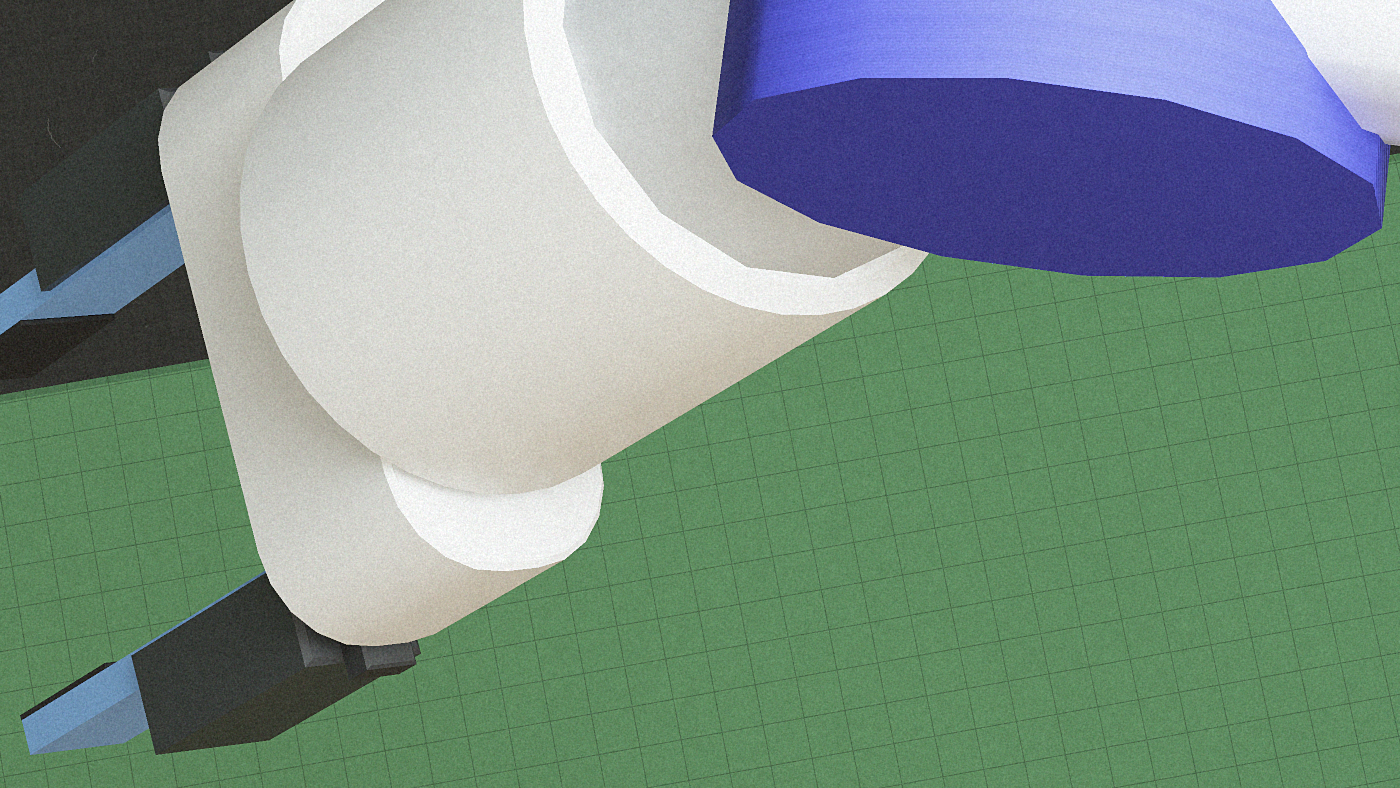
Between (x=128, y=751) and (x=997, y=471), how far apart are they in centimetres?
18.8

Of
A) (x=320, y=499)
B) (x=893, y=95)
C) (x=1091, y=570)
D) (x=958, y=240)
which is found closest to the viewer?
(x=893, y=95)

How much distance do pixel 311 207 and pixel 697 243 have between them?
66 mm

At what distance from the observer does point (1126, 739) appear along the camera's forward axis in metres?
1.19

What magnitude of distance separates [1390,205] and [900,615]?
0.14m

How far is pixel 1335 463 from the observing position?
3.966 ft

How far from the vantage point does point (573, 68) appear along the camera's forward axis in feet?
2.43

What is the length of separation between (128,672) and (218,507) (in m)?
0.32

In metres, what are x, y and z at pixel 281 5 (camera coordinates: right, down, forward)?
(-0.153, -0.142, 2.122)

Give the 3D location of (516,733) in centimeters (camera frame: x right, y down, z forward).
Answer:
(-3.8, 6.9, 118.8)

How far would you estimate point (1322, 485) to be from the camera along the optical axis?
1.21m

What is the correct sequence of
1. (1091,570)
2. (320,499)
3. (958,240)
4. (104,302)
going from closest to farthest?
(958,240) → (320,499) → (104,302) → (1091,570)

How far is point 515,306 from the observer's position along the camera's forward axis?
761 mm

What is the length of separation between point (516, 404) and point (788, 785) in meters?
0.42

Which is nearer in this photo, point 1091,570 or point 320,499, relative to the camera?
point 320,499

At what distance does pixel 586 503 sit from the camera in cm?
82.0

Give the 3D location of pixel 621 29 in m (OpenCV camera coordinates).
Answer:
(-0.010, -0.046, 0.733)

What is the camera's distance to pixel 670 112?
0.73 m

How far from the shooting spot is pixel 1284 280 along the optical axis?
1218mm

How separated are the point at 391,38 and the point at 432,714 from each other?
0.43 metres

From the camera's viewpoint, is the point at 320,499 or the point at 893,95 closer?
the point at 893,95

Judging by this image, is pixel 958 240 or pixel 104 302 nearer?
pixel 958 240

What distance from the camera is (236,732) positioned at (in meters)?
0.87
